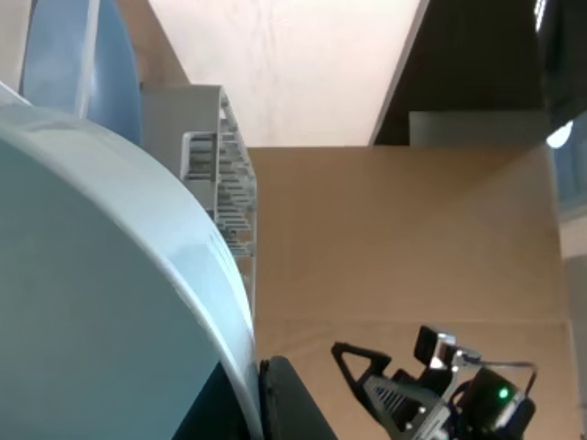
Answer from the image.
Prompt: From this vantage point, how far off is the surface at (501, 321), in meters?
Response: Somewhere near 1.161 meters.

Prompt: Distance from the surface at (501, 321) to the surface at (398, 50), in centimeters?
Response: I'd say 67.3 centimeters.

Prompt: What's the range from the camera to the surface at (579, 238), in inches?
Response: Its depth is about 108.5 inches.

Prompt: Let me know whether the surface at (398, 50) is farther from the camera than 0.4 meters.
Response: yes

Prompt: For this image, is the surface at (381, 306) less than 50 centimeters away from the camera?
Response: no

